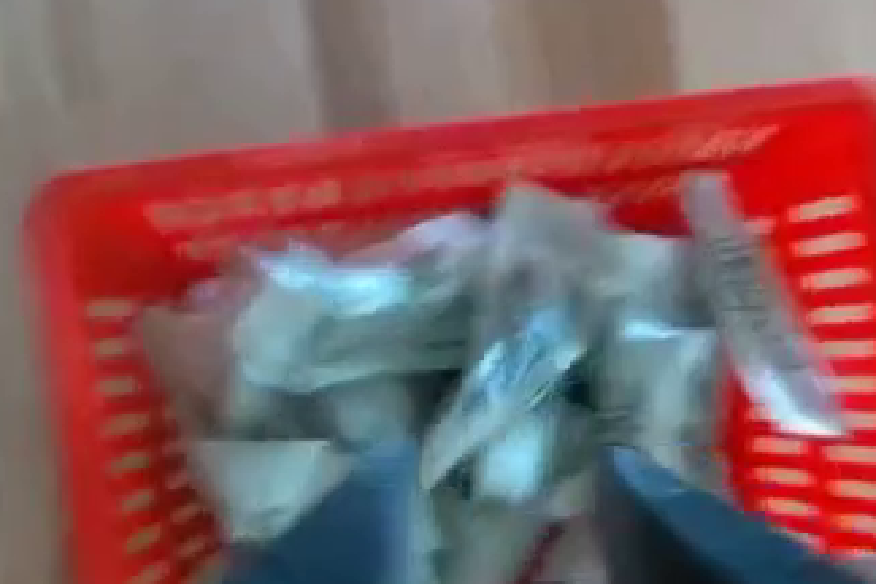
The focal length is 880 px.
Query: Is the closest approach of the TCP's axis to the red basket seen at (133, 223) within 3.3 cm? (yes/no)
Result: no
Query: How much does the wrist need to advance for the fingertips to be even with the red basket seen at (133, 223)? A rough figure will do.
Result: about 6 cm
